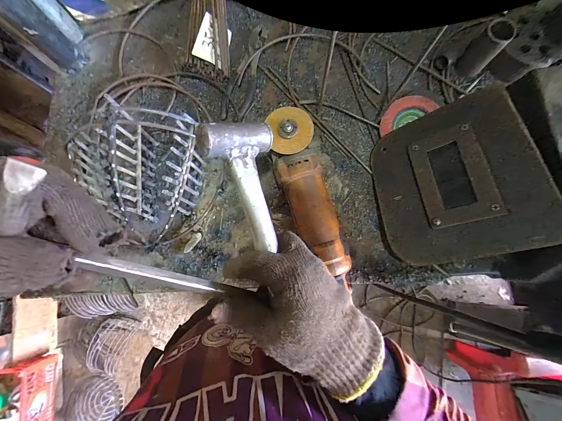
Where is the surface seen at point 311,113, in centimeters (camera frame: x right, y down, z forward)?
(5.6, -17.7, 45.1)

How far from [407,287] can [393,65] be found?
106.3 centimetres

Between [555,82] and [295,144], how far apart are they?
0.32m

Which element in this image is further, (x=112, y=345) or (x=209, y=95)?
(x=112, y=345)

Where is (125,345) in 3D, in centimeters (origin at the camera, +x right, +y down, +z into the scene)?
(-72.3, 62.8, 115.5)

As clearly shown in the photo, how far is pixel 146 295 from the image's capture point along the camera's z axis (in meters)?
1.23

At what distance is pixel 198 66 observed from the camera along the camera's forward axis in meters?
0.45

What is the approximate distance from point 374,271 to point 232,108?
0.38 metres

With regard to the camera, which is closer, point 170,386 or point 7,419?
point 170,386

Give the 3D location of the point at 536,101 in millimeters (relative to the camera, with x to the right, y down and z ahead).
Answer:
(311, -133, 301)

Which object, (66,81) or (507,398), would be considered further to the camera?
(507,398)

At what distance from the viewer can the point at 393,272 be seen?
386 millimetres

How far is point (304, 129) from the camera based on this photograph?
0.35m

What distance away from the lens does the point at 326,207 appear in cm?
35.7

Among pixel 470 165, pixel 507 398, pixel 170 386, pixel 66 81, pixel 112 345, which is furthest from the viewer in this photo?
pixel 112 345

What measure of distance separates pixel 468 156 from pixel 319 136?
8.70 inches

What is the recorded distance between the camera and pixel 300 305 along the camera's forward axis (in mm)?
196

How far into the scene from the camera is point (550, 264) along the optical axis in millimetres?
279

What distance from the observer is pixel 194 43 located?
0.44 metres

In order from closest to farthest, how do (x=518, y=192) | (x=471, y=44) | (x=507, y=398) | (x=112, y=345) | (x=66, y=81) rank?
(x=518, y=192)
(x=471, y=44)
(x=66, y=81)
(x=507, y=398)
(x=112, y=345)

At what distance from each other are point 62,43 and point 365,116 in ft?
1.79

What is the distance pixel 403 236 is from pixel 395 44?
1.201 feet

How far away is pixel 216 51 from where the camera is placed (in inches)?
17.49
